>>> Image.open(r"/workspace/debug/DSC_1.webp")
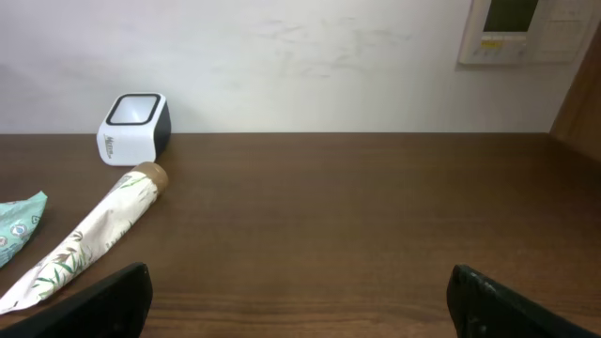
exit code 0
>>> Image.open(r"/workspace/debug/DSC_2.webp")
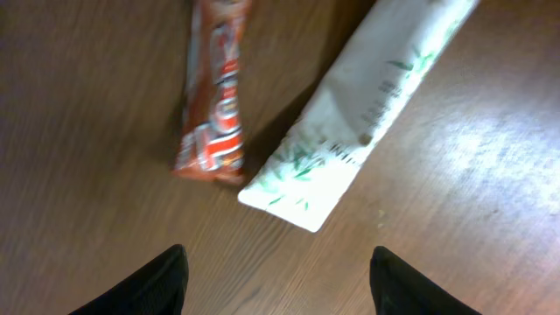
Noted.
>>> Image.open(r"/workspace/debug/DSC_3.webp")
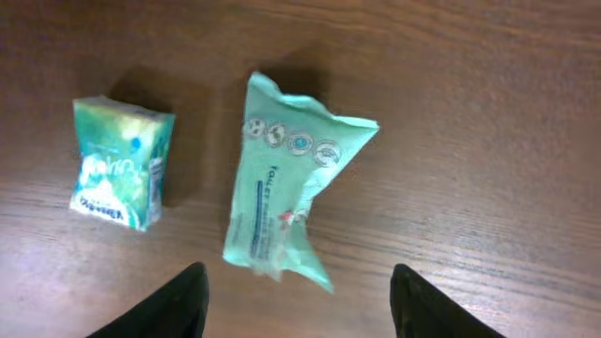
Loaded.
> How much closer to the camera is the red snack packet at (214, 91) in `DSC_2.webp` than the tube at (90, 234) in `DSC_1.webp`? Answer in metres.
0.12 m
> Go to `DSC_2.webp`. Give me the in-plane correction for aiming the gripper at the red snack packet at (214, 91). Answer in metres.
left by 0.04 m / up by 0.03 m
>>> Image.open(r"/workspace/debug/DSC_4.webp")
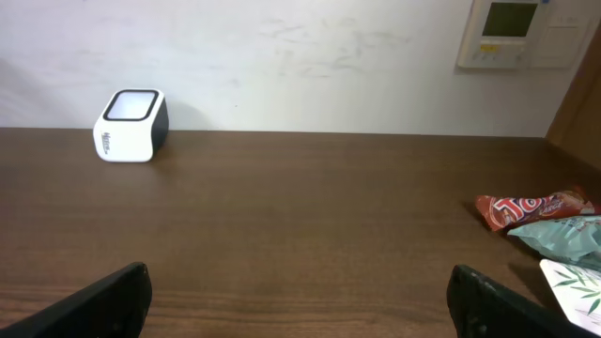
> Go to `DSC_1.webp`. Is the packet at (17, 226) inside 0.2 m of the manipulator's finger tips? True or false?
false
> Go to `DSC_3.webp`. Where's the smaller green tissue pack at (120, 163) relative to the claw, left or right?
left
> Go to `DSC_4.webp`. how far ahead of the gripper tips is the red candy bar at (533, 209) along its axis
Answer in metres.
0.25 m
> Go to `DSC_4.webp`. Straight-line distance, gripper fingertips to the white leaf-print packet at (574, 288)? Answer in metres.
0.32 m
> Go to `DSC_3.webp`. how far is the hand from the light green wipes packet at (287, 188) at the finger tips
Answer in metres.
0.08 m
